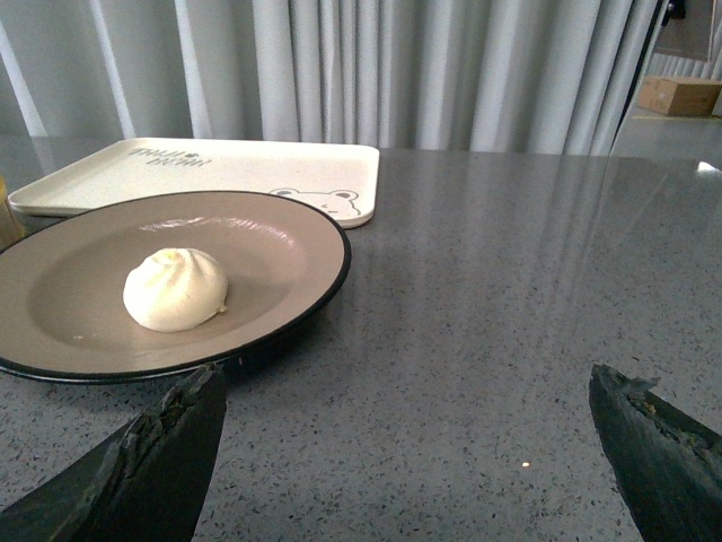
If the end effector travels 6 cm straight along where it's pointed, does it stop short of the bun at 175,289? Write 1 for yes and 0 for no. 1
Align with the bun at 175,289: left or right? left
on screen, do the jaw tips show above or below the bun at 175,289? below
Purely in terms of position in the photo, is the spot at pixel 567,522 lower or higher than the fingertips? lower
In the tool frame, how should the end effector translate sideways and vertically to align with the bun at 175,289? left by 11.2 cm, then down by 6.1 cm
